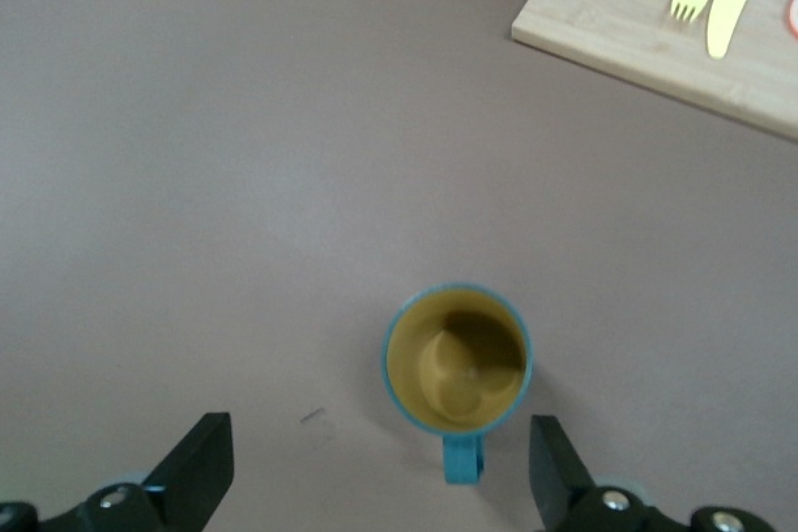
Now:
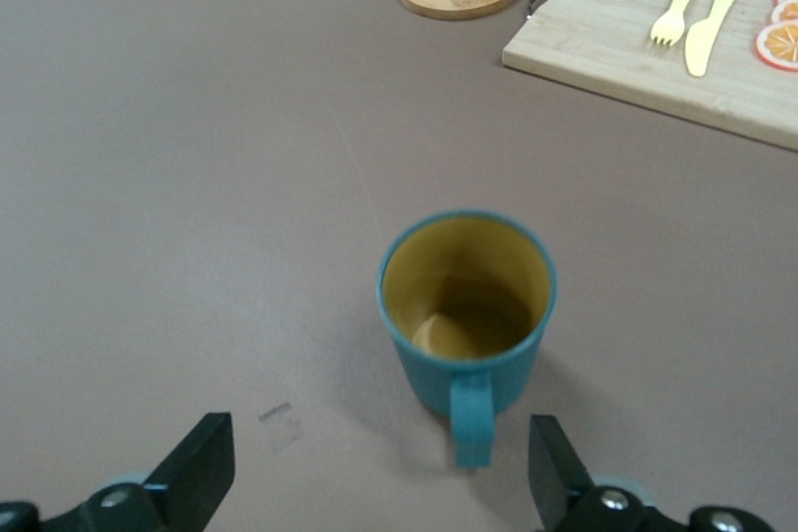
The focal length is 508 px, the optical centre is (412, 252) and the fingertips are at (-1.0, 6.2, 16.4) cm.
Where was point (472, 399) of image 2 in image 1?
[459, 455]
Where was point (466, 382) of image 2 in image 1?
[455, 444]
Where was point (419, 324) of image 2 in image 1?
[426, 346]
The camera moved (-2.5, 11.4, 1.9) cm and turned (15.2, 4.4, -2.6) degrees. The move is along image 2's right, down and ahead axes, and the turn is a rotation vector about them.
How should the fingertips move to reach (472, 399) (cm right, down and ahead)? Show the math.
Same point in image 1: (459, 455)
Lens distortion: small
Without the rotation = (459, 455) rotated by (-15.2, -4.4, 2.6) degrees = (410, 635)
Disparity in y = 635 - 399 = 236 px
Pixels from centre = 635 - 252 = 383 px
Depth = (focal length · move down - pixels from centre · move ahead) / disparity = (508 · 11.4 - 383 · 1.9) / 236 = (5791.2 - 727.7) / 236 = 5063.5 / 236 = 21.5 cm
Right of the camera = (x - centre x) · depth / focal length = (472 - 412) · 21.5 / 508 = 2.5 cm
Down from the camera = (y - centre y) · depth / focal length = (399 - 252) · 21.5 / 508 = 6.2 cm
From the fingertips = (right, down, depth) - fingertips = (2.5, 6.2, 21.5) - (-1.0, 6.2, 16.4) = (3.5, 0.0, 5.1) cm
Between the fingers? no
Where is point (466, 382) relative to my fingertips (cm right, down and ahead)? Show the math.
Same point in image 1: (455, 444)
Lens distortion: small
Without the rotation = (455, 444) rotated by (-15.2, -4.4, 2.6) degrees = (406, 620)
Disparity in y = 620 - 382 = 238 px
Pixels from centre = 620 - 252 = 368 px
Depth = (focal length · move down - pixels from centre · move ahead) / disparity = (508 · 11.4 - 368 · 1.9) / 238 = (5791.2 - 699.2) / 238 = 5092 / 238 = 21.4 cm
Right of the camera = (x - centre x) · depth / focal length = (466 - 412) · 21.4 / 508 = 2.3 cm
Down from the camera = (y - centre y) · depth / focal length = (382 - 252) · 21.4 / 508 = 5.5 cm
From the fingertips = (right, down, depth) - fingertips = (2.3, 5.5, 21.4) - (-1.0, 6.2, 16.4) = (3.3, -0.7, 5.0) cm
Between the fingers? no
